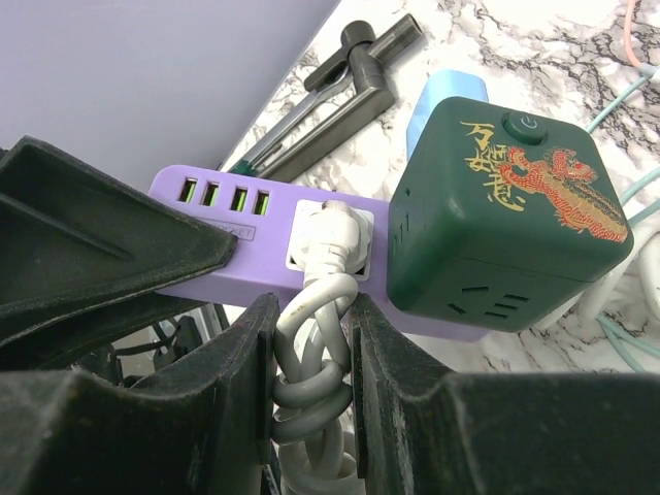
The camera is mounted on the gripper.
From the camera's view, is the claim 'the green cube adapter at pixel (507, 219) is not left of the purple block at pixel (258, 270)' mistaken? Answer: no
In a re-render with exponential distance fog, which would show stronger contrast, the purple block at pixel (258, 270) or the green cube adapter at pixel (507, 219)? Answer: the green cube adapter
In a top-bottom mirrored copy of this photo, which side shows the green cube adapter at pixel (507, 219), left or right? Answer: right
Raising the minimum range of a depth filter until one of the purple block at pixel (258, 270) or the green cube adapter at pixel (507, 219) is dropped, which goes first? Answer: the green cube adapter
